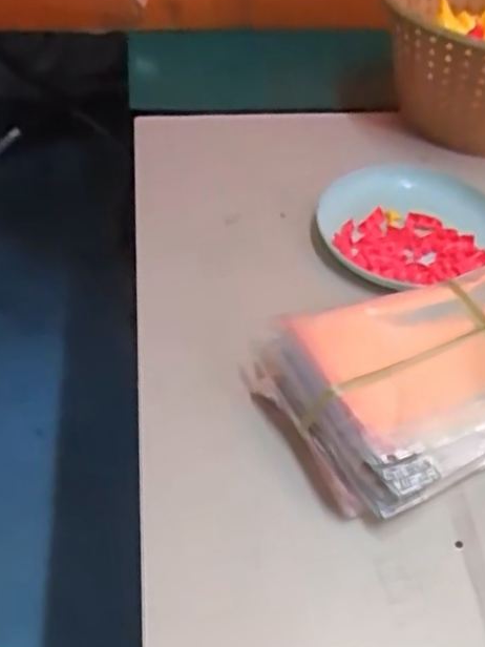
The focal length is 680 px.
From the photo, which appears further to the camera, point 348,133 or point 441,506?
point 348,133

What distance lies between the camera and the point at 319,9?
913 millimetres

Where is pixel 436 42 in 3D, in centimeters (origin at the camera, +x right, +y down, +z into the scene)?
(15.5, -22.4, 54.3)

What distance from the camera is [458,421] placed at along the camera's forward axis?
0.369m

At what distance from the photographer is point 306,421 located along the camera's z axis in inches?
14.74

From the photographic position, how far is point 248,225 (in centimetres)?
53.6

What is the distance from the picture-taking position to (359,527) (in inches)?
14.10

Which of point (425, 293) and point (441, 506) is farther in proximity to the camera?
point (425, 293)

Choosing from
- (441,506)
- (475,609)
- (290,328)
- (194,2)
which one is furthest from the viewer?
(194,2)

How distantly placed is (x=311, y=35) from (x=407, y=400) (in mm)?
567

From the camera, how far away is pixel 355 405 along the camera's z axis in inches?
14.45

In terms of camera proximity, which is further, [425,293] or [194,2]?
[194,2]

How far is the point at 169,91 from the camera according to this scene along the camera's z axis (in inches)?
31.74

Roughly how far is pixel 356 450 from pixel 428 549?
6.4cm

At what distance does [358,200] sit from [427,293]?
0.477 feet

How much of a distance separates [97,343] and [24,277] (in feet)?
1.301

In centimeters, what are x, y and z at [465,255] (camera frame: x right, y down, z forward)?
(16.8, -5.1, 50.4)

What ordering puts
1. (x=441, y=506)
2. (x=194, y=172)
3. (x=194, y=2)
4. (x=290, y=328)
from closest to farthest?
1. (x=441, y=506)
2. (x=290, y=328)
3. (x=194, y=172)
4. (x=194, y=2)

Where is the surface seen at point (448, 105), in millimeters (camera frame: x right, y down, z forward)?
(179, -188, 585)

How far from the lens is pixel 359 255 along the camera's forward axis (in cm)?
50.3

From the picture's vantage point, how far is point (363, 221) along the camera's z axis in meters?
0.534

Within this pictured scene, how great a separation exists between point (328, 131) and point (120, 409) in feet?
2.830

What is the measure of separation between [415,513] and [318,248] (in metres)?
0.253
